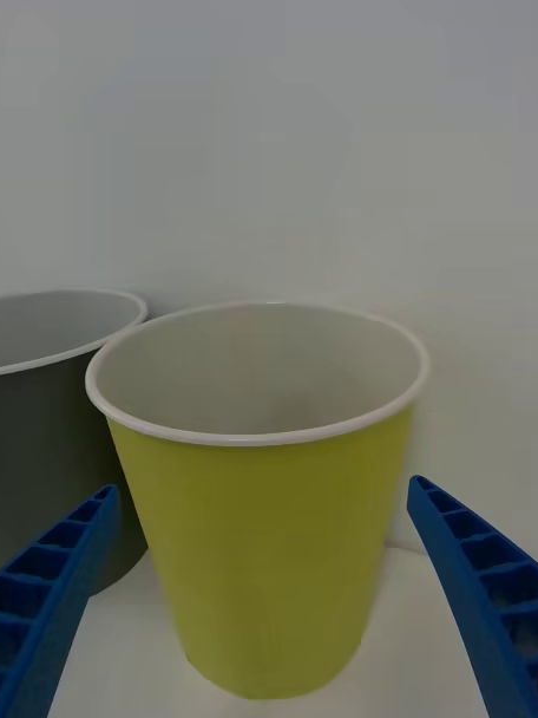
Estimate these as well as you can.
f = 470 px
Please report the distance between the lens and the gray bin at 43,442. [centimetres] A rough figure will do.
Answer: 31 cm.
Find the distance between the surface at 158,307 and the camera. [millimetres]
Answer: 451 mm.
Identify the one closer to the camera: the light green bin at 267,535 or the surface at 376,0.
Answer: The light green bin at 267,535.
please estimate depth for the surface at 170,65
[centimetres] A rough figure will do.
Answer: 36 cm.
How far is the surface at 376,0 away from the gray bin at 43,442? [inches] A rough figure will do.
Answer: 14 in.
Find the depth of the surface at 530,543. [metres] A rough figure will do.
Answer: 0.39 m.
